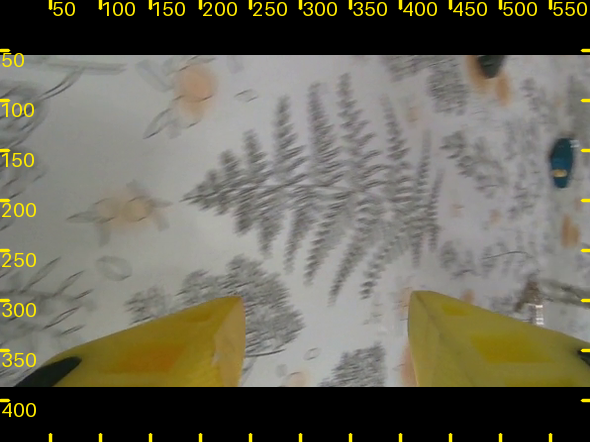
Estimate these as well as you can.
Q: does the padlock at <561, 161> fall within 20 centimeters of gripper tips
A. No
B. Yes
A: A
